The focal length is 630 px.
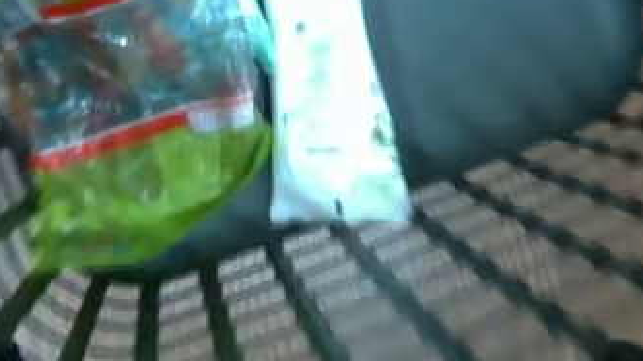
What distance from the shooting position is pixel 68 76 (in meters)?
0.27

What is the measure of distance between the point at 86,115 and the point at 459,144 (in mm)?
206

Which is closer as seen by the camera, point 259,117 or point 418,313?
point 418,313

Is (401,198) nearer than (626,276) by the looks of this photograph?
No

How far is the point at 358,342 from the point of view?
0.23 meters

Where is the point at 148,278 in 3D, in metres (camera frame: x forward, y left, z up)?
(0.323, 0.089, -0.050)

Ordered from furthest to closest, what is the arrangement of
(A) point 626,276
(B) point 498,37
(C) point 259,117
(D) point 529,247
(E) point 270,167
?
(B) point 498,37 > (E) point 270,167 > (C) point 259,117 > (D) point 529,247 > (A) point 626,276

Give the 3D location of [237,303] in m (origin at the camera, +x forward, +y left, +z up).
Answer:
(0.286, 0.038, -0.055)

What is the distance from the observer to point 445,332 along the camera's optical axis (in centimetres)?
22.5

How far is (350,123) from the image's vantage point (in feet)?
1.01

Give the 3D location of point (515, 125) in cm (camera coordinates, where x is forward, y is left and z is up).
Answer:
(37.6, -11.5, 3.3)

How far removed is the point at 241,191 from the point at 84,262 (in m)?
0.09

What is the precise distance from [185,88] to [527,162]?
0.616 feet

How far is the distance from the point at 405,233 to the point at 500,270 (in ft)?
0.21

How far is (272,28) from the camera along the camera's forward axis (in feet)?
1.03

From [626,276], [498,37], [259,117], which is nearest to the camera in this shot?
[626,276]

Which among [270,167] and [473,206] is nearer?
[473,206]

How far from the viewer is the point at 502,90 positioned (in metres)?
0.37

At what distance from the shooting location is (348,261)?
297mm

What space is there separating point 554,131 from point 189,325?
0.24 meters

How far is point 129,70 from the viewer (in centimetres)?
28.1

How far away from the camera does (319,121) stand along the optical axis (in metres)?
0.31

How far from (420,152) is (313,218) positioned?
7.7 centimetres
